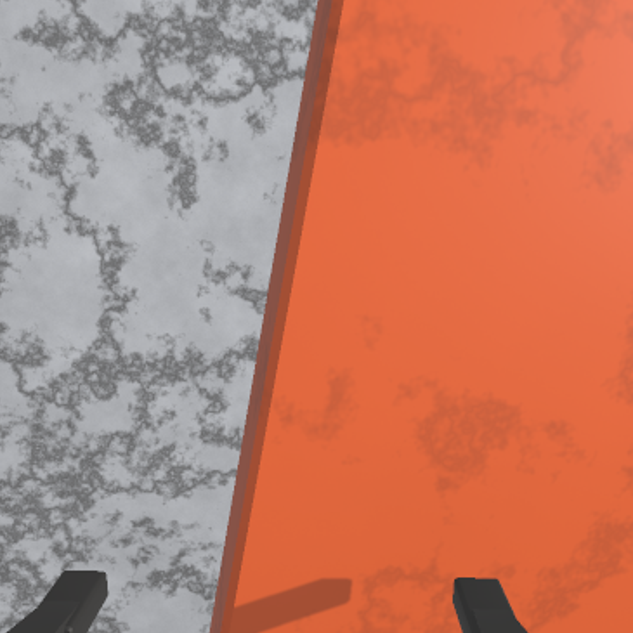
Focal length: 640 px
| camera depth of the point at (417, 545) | 157 mm |
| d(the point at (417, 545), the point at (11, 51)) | 805 mm |
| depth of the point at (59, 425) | 863 mm |
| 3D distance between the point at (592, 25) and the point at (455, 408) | 86 mm |
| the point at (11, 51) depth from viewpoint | 768 mm |
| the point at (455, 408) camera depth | 150 mm |
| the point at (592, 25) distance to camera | 137 mm |
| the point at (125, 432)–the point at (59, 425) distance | 88 mm |
